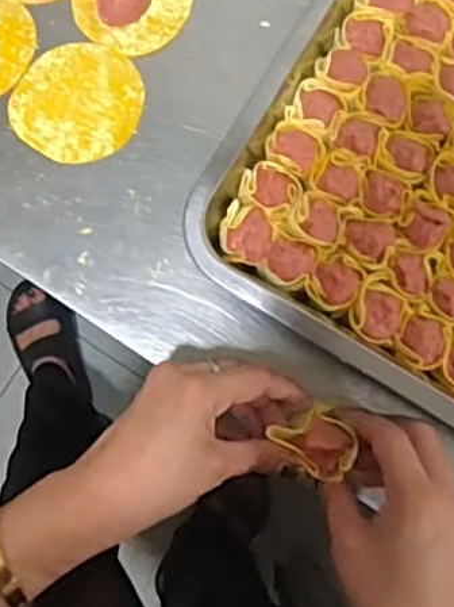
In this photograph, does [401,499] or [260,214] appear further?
[260,214]

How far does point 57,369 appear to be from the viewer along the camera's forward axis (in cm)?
119.3

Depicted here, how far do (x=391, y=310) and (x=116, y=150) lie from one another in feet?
0.66

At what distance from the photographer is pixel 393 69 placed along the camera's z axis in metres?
0.46

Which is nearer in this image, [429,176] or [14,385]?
[429,176]

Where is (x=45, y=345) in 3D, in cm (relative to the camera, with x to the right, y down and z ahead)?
(-28.4, 6.3, 119.5)

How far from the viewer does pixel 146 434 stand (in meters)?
0.40

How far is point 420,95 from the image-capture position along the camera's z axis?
1.499ft

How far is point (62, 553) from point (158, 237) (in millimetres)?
192

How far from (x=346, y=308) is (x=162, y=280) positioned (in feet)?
0.38

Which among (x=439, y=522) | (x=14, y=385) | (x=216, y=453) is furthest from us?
(x=14, y=385)

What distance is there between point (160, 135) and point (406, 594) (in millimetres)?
293

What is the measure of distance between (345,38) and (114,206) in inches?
7.12

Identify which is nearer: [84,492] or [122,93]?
[84,492]

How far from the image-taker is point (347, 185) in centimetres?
45.3

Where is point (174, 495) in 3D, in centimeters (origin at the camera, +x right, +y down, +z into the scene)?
(-2.7, 9.7, 40.9)

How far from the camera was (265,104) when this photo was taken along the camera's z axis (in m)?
0.44

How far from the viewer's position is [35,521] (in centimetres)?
37.9

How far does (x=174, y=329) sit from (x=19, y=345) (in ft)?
2.55

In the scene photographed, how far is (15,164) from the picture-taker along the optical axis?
0.48 meters

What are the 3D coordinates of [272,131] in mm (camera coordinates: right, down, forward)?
(28, -105, 456)

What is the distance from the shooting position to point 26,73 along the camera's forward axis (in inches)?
19.19

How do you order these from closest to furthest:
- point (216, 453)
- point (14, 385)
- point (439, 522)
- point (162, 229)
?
1. point (439, 522)
2. point (216, 453)
3. point (162, 229)
4. point (14, 385)
